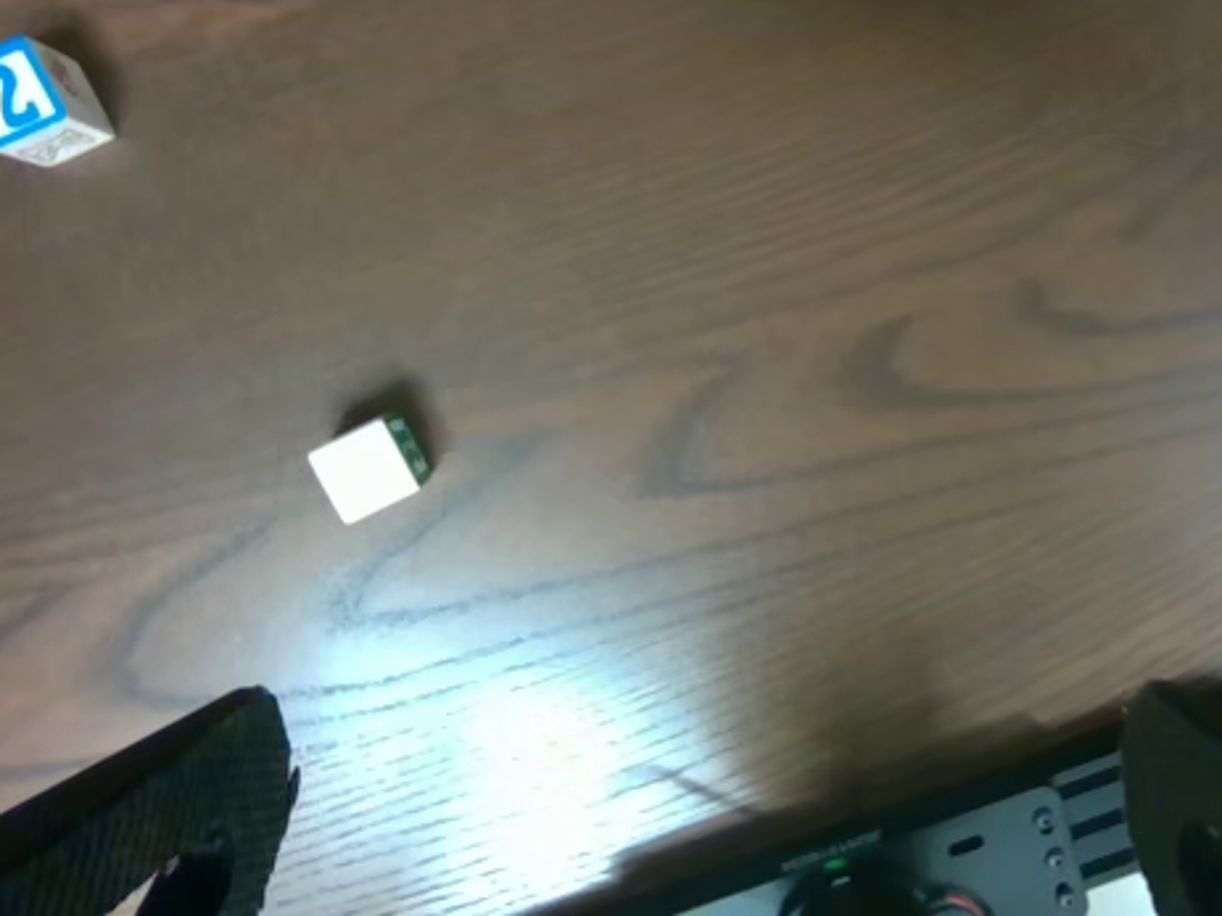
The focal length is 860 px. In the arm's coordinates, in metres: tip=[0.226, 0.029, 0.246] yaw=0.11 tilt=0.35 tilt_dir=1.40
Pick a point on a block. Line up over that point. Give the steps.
Block: at (368, 465)
Spot straight below the gripper: (629, 466)
Gap right in the picture ≈ -0.096 m
Gap up in the picture ≈ 0.005 m
Picture right, in the arm's axes = (cos(yaw), sin(yaw)) = (cos(0.11), sin(0.11)) = (0.994, 0.110)
Picture up, in the arm's axes = (-sin(yaw), cos(yaw)) = (-0.110, 0.994)
Move = gap right × picture right + gap up × picture up = -0.096 × (0.994, 0.110) + 0.005 × (-0.110, 0.994) = (-0.096, -0.006) m
Goal = tip + move = (0.226, 0.029) + (-0.096, -0.006) = (0.130, 0.023) m
Length of the move = √((-0.096)² + (-0.006)²) = 0.096 m
Lined up before moving (within 0.02 m)? 0.096 ≥ 0.02, so no
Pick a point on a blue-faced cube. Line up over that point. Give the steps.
Blue-faced cube: at (22, 85)
Spot straight below the gripper: (629, 466)
Gap right in the picture ≈ -0.204 m
Gap up in the picture ≈ 0.134 m
Picture right, in the arm's axes = (cos(yaw), sin(yaw)) = (cos(0.11), sin(0.11)) = (0.994, 0.110)
Picture up, in the arm's axes = (-sin(yaw), cos(yaw)) = (-0.110, 0.994)
Move = gap right × picture right + gap up × picture up = -0.204 × (0.994, 0.110) + 0.134 × (-0.110, 0.994) = (-0.218, 0.111) m
Goal = tip + move = (0.226, 0.029) + (-0.218, 0.111) = (0.008, 0.140) m
Length of the move = √((-0.218)² + 0.111²) = 0.245 m
Lined up before moving (within 0.02 m)? 0.245 ≥ 0.02, so no
